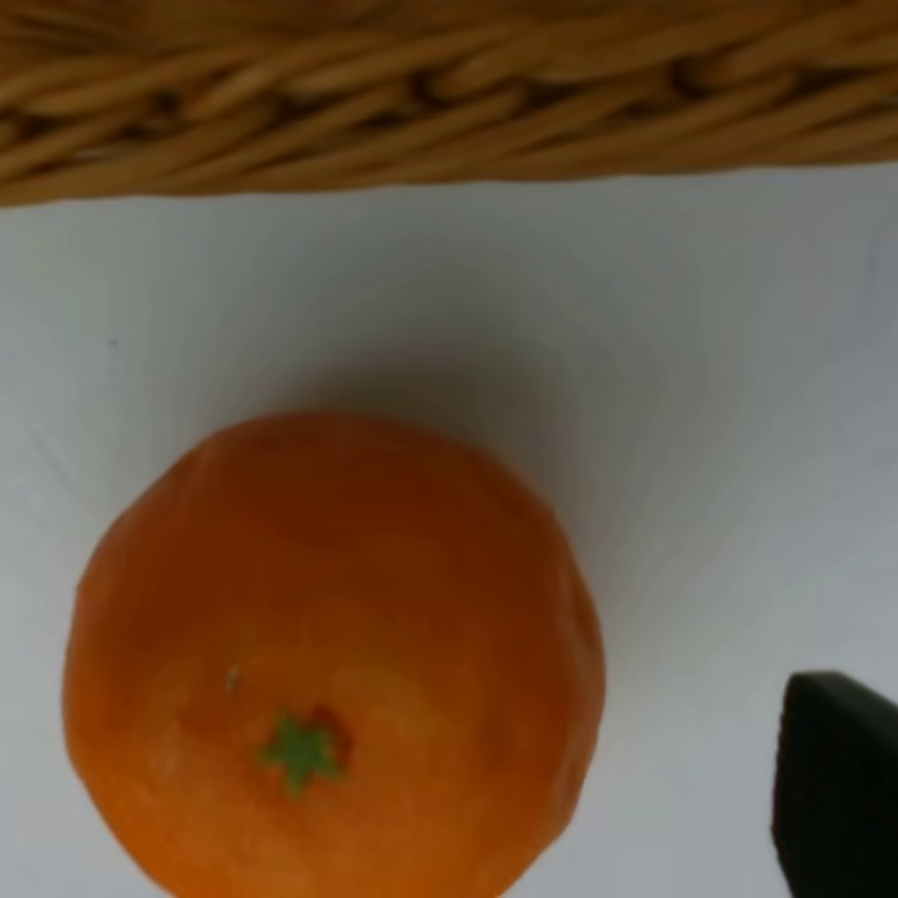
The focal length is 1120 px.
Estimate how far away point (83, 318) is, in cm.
18.4
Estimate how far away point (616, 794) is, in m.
0.194
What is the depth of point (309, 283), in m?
0.180
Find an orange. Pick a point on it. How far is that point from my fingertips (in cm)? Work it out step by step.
Where the fingertips would meet: pixel (355, 746), depth ≈ 12.0 cm
Orange: pixel (332, 657), depth ≈ 13.6 cm
Forward = object depth - fingertip depth = 13.6 - 12.0 = 1.6 cm
Right of the fingertips ≈ -0.2 cm
Down from the fingertips ≈ -0.6 cm
Straight-line distance = √(forward² + right² + down²) = √(1.6² + (-0.2)² + (-0.6)²) = 1.7 cm
